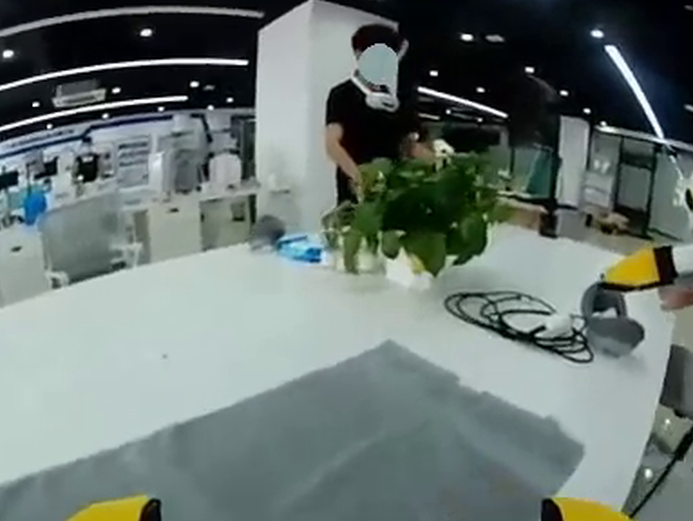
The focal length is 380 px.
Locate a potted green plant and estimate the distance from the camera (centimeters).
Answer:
(418, 216), 74.0 centimeters

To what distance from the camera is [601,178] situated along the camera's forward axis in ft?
16.821

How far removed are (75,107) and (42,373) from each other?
6492mm

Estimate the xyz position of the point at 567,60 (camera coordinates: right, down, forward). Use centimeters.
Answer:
(270.0, -271.7, 384.7)

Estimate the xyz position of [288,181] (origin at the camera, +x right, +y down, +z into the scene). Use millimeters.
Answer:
(-534, -738, 3497)

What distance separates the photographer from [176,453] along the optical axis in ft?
1.122

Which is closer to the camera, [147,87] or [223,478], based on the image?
[223,478]

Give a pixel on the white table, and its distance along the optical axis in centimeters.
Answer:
(127, 351), 55.2 centimeters

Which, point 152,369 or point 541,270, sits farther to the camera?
point 541,270

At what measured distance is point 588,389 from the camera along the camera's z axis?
46.0cm

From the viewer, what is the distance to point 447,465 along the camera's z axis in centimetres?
33.8

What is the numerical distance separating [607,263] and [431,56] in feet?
14.276

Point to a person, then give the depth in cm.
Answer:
(366,116), 169.0 cm

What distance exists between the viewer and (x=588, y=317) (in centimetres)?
60.5

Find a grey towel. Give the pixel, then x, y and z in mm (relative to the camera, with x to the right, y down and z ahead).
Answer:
(254, 514), at (-85, 217, 275)

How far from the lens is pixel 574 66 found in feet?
12.813

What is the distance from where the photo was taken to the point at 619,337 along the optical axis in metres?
0.535

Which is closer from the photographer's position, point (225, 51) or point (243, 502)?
point (243, 502)

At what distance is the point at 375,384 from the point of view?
1.588 feet

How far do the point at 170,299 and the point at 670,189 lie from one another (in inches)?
250.38

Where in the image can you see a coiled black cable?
[516,321]

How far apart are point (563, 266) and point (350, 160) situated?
3.238 ft
